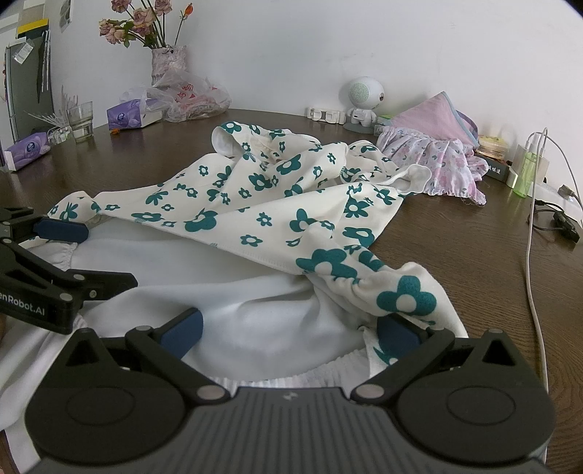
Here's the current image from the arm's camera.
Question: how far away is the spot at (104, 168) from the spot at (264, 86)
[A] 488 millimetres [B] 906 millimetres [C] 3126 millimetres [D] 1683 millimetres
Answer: A

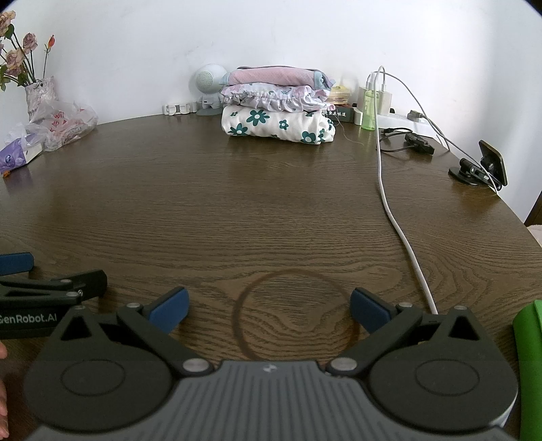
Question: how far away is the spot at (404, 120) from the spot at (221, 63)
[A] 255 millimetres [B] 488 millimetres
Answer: B

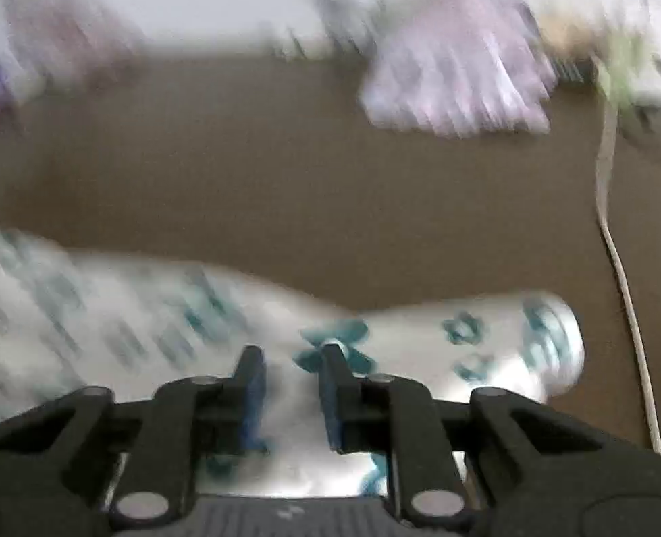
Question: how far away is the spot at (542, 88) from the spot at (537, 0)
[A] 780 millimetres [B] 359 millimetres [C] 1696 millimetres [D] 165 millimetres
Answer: D

